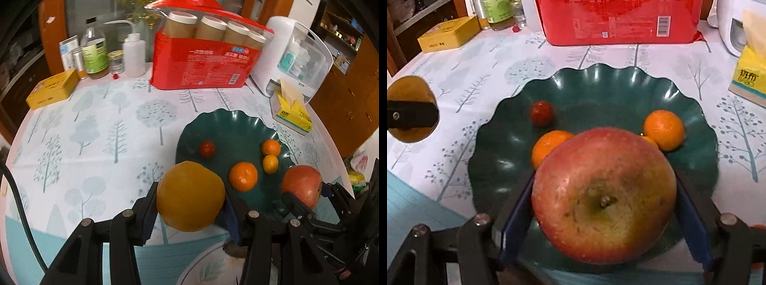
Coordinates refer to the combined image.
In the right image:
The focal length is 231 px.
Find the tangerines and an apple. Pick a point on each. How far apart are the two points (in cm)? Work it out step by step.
Tangerines: at (665, 130), depth ≈ 19.7 cm
Apple: at (603, 196), depth ≈ 8.5 cm
Difference in the image plane ≈ 5.6 cm
Depth difference = 19.7 - 8.5 = 11.2 cm
Total distance = √(difference in the image plane² + depth difference²) = √(5.6² + 11.2²) = 12.5 cm
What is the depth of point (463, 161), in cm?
22.8
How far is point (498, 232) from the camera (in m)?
0.067
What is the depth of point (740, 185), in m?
0.186
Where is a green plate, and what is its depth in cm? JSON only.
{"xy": [513, 154], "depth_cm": 22.4}
